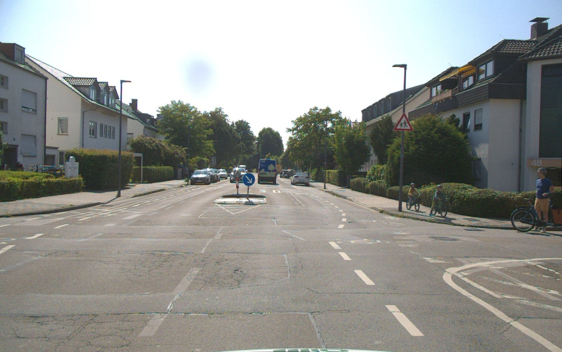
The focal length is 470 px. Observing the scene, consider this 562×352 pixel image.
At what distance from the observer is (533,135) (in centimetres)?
2617

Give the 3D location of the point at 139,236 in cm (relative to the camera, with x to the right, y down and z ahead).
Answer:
(-333, 138, 1073)

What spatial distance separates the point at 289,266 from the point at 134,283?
98.9 inches

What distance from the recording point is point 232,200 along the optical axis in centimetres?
2158

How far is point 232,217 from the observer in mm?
15032

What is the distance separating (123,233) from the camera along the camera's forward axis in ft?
36.9

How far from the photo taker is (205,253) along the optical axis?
28.2ft

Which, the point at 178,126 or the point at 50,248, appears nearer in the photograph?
the point at 50,248

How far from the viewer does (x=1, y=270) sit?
7036mm

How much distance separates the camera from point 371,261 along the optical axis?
319 inches

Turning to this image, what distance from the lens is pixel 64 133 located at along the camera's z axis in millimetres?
42203

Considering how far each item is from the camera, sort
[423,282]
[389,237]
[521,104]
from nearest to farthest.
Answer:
1. [423,282]
2. [389,237]
3. [521,104]

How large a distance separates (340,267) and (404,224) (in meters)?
7.20

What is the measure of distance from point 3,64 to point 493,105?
29.7 m

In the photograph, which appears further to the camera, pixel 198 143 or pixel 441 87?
pixel 198 143

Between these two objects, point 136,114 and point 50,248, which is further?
point 136,114

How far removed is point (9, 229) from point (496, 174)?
24.5 m

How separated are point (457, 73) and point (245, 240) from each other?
28805mm

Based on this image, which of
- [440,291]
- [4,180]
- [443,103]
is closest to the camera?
[440,291]

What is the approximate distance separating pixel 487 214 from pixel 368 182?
55.5ft

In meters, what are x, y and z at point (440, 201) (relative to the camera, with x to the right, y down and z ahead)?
(5.82, 1.00, 17.74)

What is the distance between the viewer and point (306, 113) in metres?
70.9

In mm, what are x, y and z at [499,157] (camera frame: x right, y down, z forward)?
(12298, -870, 27146)
